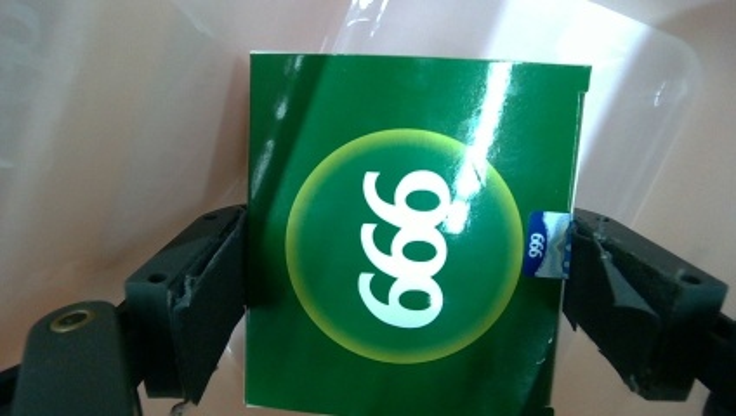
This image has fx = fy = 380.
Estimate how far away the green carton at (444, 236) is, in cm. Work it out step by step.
True span ~ 6.7 cm
Edges: (249, 232), (563, 240)
Span in the image = sqrt((563 - 249)**2 + (240 - 232)**2) = 314 px
Distance from the camera = focal length * true span / span in the image = 380 * 6.7 / 314 = 8.1 cm
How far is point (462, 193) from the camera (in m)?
0.077
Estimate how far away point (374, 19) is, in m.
0.154
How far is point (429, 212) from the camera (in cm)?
7.7
